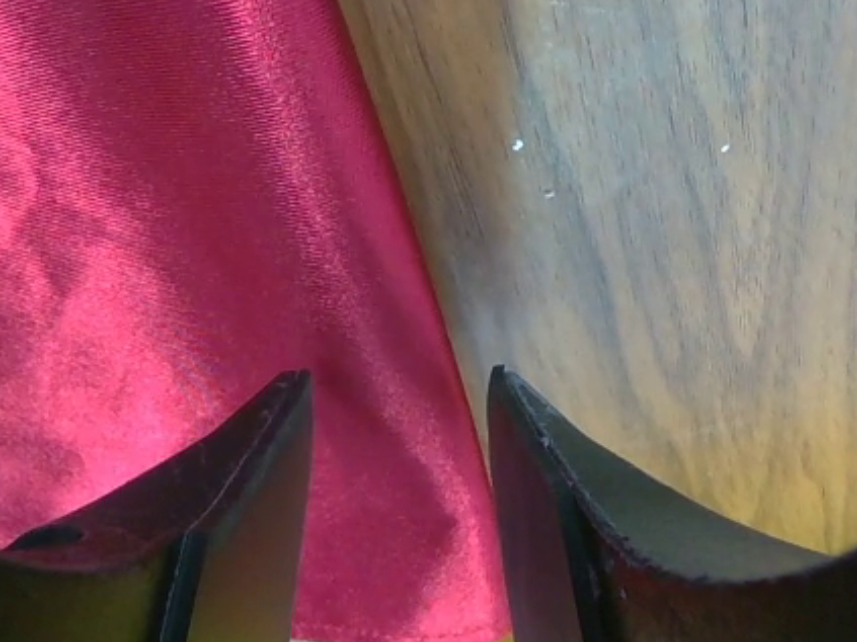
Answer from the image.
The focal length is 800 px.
> What's the remaining forward stroke to the cloth at pixel x=71, y=189 (inches)? Tell me briefly.
The cloth at pixel x=71, y=189: 0.9 in.
> The gripper must shift which way to line up with the cloth at pixel x=71, y=189, left or right? Tell me briefly.
Left for the cloth at pixel x=71, y=189.
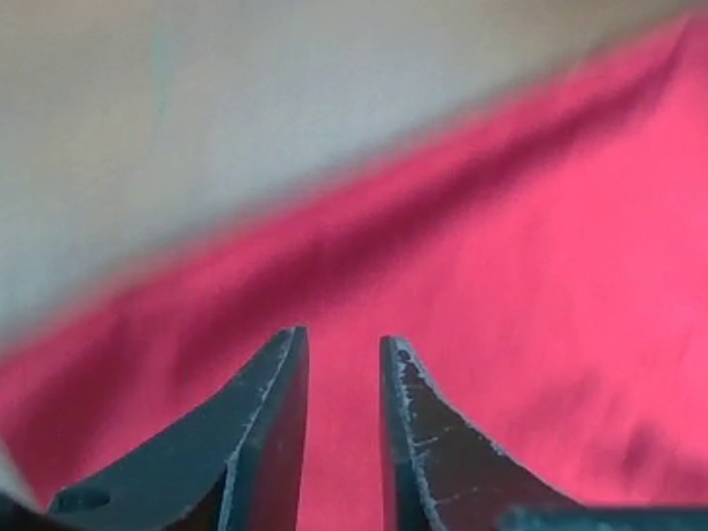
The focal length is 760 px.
> What's the remaining forward stroke to the cloth at pixel x=693, y=271 (inches)? Tell me briefly.
The cloth at pixel x=693, y=271: 4.9 in.
> The gripper must shift which way to line up with the cloth at pixel x=693, y=271, left or right? Tell me briefly.
Right for the cloth at pixel x=693, y=271.
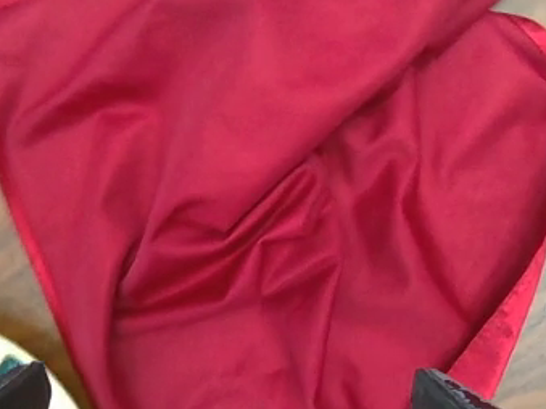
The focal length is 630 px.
> What's the remaining forward stroke to the cloth at pixel x=281, y=156 (inches)? Tell me briefly.
The cloth at pixel x=281, y=156: 5.9 in.
> The gripper must shift which way to line up with the cloth at pixel x=281, y=156, left or right? Tell me briefly.
Right for the cloth at pixel x=281, y=156.
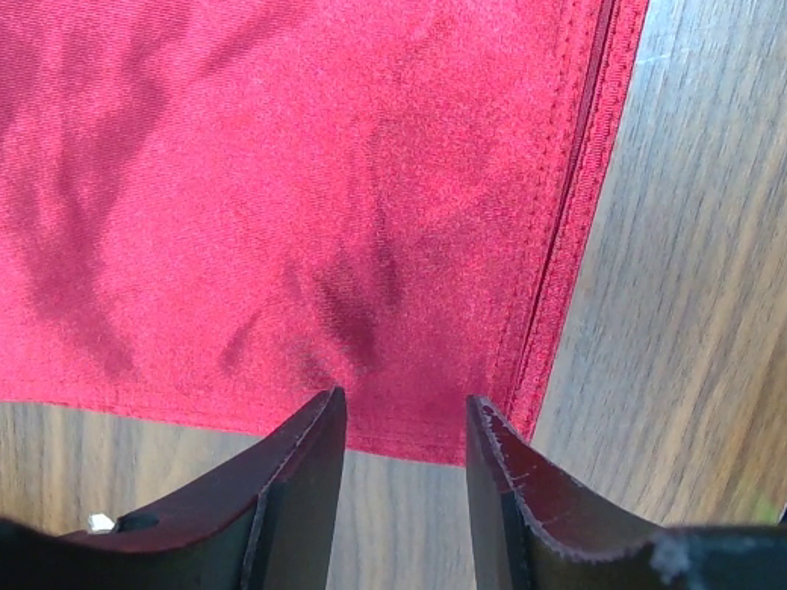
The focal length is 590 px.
> What's the remaining forward stroke to the red napkin at pixel x=253, y=176 (inches)? Tell me briefly.
The red napkin at pixel x=253, y=176: 1.9 in.
> The gripper must shift which way to line up with the red napkin at pixel x=253, y=176, left or right? Tell me briefly.
Left for the red napkin at pixel x=253, y=176.
